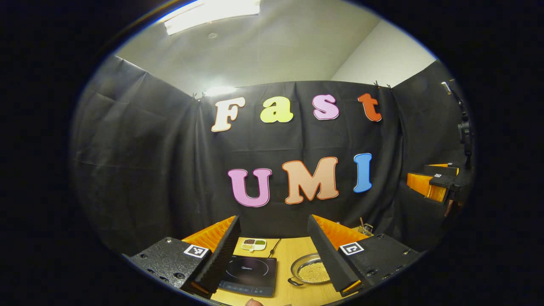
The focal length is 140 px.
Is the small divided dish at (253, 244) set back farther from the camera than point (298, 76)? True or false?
false
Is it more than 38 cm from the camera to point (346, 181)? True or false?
true
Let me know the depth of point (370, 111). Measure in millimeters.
748 mm
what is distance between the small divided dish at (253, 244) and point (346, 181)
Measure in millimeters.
751 mm
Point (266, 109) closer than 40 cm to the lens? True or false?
false
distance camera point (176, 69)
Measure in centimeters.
127.2 cm
